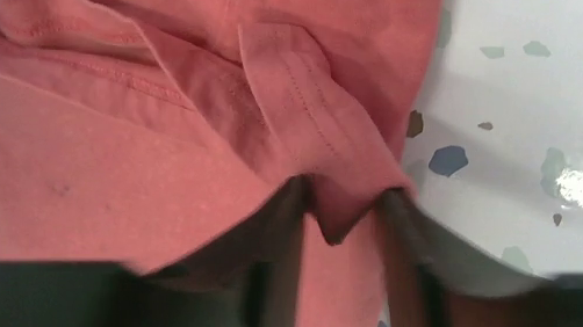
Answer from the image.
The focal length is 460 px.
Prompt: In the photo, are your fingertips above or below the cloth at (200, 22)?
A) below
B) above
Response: A

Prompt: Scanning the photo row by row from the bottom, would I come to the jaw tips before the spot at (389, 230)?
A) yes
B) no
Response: B

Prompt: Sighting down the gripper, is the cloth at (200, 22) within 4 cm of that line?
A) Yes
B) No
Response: B

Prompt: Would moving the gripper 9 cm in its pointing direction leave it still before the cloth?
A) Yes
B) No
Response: B

